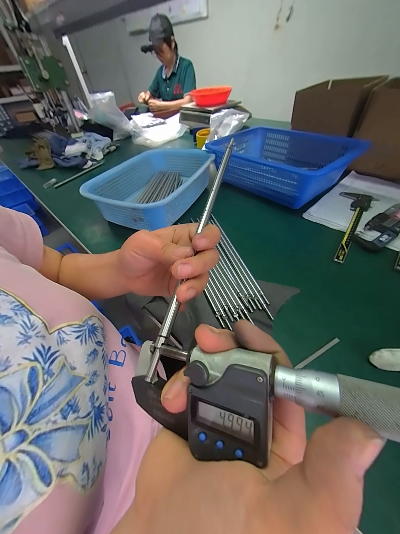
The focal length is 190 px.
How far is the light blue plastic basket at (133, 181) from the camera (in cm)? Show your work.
Edge pixels: (102, 215), (214, 156)
True size ≈ 34.6 cm
Apparent size = √((214 - 102)² + (215 - 156)²) = 127 px
Distance from the camera = focal length · true size / apparent size = 190 · 34.6 / 127 = 51.8 cm
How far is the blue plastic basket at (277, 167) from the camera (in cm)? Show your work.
Edge pixels: (204, 146), (347, 166)
True size ≈ 41.7 cm
Apparent size = √((347 - 204)² + (166 - 146)²) = 144 px
Distance from the camera = focal length · true size / apparent size = 190 · 41.7 / 144 = 55.0 cm
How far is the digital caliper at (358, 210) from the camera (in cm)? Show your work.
Edge pixels: (370, 195), (334, 261)
True size ≈ 16.9 cm
Apparent size = √((370 - 334)² + (261 - 195)²) = 75 px
Distance from the camera = focal length · true size / apparent size = 190 · 16.9 / 75 = 42.8 cm
